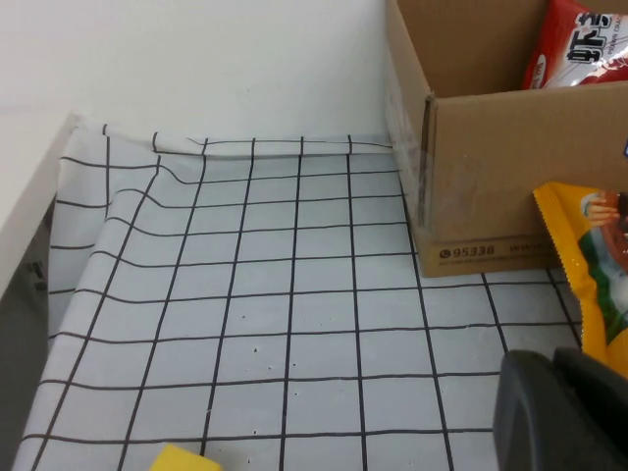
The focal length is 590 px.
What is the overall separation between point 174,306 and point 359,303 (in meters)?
0.13

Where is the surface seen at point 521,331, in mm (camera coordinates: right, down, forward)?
(137, 57, 386)

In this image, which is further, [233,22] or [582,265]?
[233,22]

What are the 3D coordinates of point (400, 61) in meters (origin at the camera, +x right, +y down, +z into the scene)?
(0.066, -0.134, 0.436)

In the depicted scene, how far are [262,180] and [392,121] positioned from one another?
0.13 m

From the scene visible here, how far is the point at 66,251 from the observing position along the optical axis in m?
0.50

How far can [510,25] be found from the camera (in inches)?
20.23

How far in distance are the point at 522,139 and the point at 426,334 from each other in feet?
0.45

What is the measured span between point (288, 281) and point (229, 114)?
212mm

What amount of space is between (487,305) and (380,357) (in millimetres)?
86

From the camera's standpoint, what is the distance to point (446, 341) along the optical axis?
1.259 feet

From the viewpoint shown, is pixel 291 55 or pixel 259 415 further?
pixel 291 55

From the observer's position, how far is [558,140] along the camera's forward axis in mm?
356

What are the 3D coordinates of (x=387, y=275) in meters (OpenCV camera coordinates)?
(0.057, 0.024, 0.437)

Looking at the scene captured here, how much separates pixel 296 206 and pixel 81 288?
185 millimetres

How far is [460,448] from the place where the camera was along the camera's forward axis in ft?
1.07

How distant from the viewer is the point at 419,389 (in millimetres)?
357

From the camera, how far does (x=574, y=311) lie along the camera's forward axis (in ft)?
1.30

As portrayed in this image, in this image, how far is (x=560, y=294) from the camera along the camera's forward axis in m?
0.41

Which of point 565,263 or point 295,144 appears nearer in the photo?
point 565,263

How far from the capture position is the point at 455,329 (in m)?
0.39
